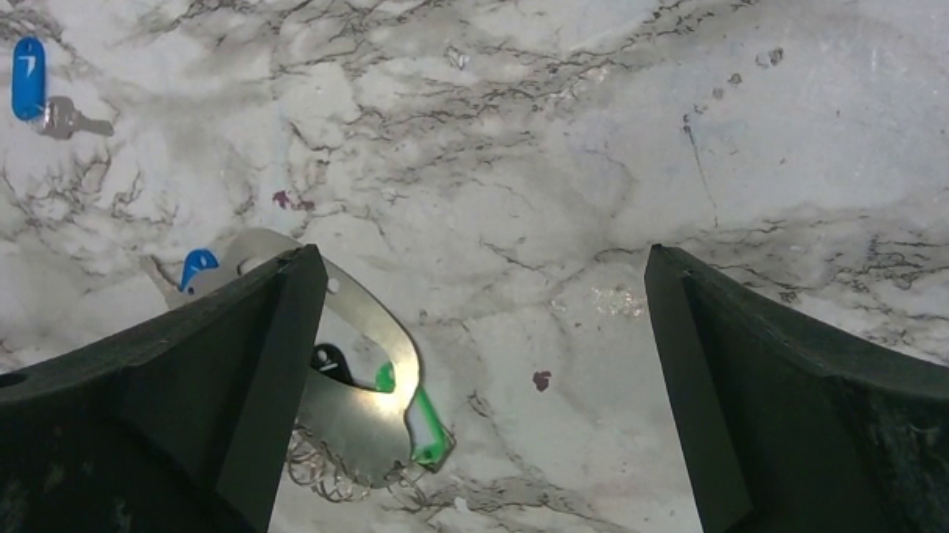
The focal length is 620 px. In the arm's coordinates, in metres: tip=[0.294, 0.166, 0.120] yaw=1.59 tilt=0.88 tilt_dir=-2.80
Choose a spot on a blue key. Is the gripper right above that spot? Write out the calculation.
Blue key: at (28, 53)
Going straight down, the gripper lands at: (586, 220)
Offset right in the picture ≈ -0.329 m
Offset up in the picture ≈ 0.090 m
Picture right, in the arm's axes = (cos(yaw), sin(yaw)) = (cos(1.59), sin(1.59)) = (-0.019, 1.000)
Picture up, in the arm's axes = (-sin(yaw), cos(yaw)) = (-1.000, -0.019)
Move = offset right × picture right + offset up × picture up = -0.329 × (-0.019, 1.000) + 0.090 × (-1.000, -0.019) = (-0.084, -0.331) m
Target = tip + move = (0.294, 0.166) + (-0.084, -0.331) = (0.210, -0.165) m
Distance to move = √((-0.084)² + (-0.331)²) = 0.341 m
Lined up (within 0.02 m)? 0.341 ≥ 0.02, so no
